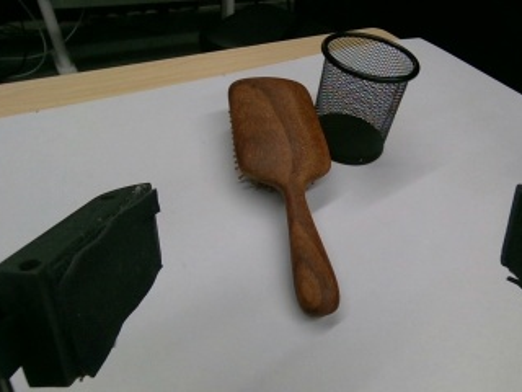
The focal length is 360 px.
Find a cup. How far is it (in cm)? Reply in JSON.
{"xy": [345, 103], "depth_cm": 31.6}
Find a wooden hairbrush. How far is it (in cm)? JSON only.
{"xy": [281, 146], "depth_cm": 29.7}
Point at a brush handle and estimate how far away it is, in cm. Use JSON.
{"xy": [317, 289], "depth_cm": 23.4}
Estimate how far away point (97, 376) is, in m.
0.20
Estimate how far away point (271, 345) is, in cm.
22.4
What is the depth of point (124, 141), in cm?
33.1
